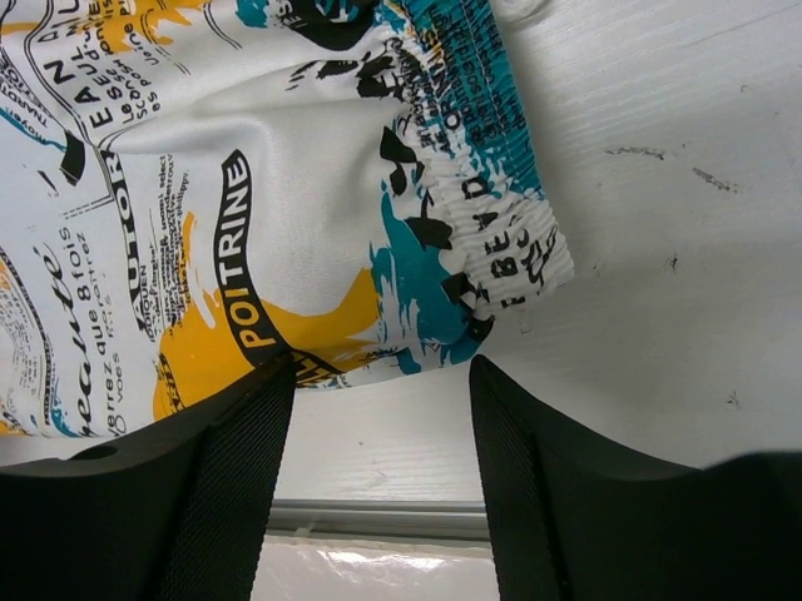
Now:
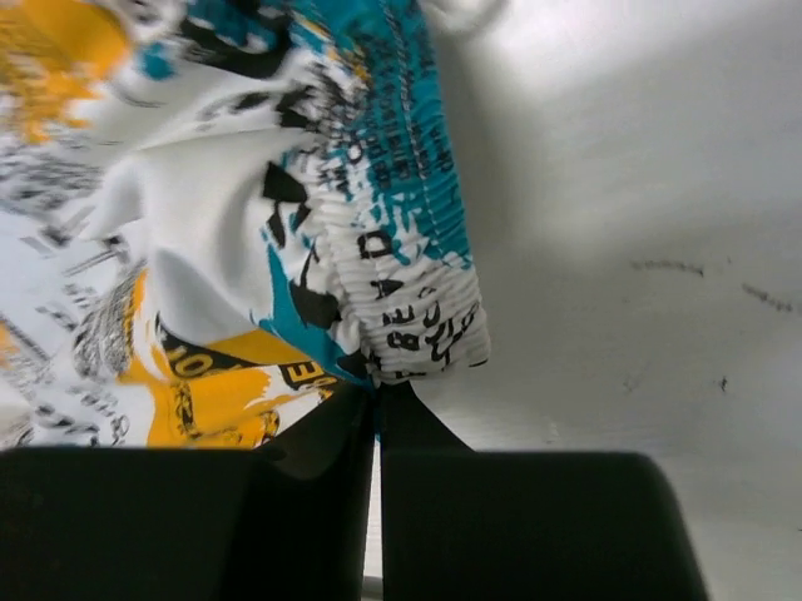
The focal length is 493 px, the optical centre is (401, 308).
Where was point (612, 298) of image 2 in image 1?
[588, 181]
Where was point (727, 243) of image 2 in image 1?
[683, 127]
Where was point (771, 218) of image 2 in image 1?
[718, 103]
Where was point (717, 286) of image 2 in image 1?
[674, 166]
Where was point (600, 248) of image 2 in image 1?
[582, 133]
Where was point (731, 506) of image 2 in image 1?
[674, 382]
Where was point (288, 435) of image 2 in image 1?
on the gripper
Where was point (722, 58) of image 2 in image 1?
out of view
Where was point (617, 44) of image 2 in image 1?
out of view
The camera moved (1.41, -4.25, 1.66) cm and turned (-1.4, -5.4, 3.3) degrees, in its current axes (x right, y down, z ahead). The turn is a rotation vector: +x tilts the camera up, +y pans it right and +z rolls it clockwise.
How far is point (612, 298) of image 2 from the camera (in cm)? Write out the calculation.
In image 1: (588, 181)
Lens distortion: small
With the camera's turn undone = (588, 181) rotated by (1.4, 5.4, -3.3) degrees = (636, 150)
Disparity in y = 150 - 298 = -148 px
Pixels from centre = 150 - 308 = -158 px
Depth = (focal length · move down - pixels from centre · move ahead) / disparity = (493 · (-4.25) - (-158) · 1.66) / (-148) = (-2095.25 - (-262.28)) / (-148) = -1832.97 / (-148) = 12.4 cm
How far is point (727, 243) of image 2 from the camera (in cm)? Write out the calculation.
In image 1: (683, 127)
Lens distortion: small
With the camera's turn undone = (683, 127) rotated by (1.4, 5.4, -3.3) degrees = (739, 83)
Disparity in y = 83 - 243 = -160 px
Pixels from centre = 83 - 308 = -225 px
Depth = (focal length · move down - pixels from centre · move ahead) / disparity = (493 · (-4.25) - (-225) · 1.66) / (-160) = (-2095.25 - (-373.5)) / (-160) = -1721.75 / (-160) = 10.8 cm
